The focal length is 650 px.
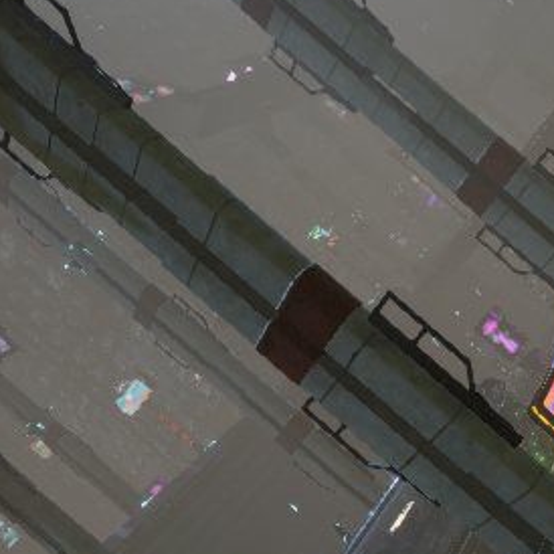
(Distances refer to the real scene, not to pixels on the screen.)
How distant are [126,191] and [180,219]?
1443mm

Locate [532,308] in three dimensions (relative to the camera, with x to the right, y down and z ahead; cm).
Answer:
(2865, 342, 6924)

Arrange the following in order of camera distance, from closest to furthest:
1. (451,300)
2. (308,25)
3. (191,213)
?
(191,213), (308,25), (451,300)

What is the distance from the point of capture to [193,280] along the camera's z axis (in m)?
12.9

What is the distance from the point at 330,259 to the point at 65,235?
50534 millimetres

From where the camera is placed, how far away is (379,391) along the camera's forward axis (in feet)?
37.0

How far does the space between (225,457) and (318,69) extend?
1105 inches

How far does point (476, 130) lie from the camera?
19.5 metres

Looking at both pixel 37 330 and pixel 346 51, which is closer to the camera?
pixel 346 51

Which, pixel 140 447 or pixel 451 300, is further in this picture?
pixel 140 447

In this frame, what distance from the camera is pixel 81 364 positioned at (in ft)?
244

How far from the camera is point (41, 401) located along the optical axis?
8313 centimetres

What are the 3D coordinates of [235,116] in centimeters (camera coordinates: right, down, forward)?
(-361, -1604, 7288)

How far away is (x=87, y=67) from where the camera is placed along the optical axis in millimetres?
12685

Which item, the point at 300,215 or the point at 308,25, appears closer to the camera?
the point at 308,25

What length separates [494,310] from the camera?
1591 inches

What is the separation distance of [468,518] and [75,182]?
9866mm

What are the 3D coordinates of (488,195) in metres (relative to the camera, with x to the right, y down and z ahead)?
(6.59, -2.48, 19.91)

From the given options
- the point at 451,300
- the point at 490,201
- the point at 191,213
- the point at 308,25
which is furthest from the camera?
the point at 451,300

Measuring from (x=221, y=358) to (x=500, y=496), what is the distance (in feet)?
67.9

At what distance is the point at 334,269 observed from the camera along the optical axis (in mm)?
80492

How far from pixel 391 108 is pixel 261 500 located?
2797cm

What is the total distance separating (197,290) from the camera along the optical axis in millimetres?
12955
